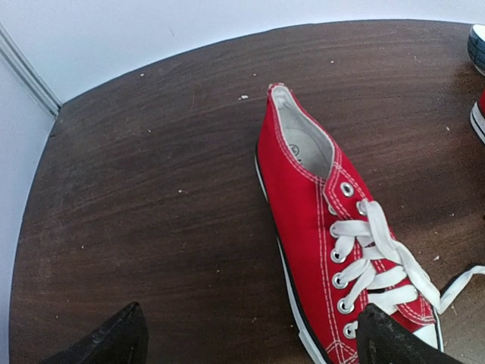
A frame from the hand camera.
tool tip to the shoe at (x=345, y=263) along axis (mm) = 50
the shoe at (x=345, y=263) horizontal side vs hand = right
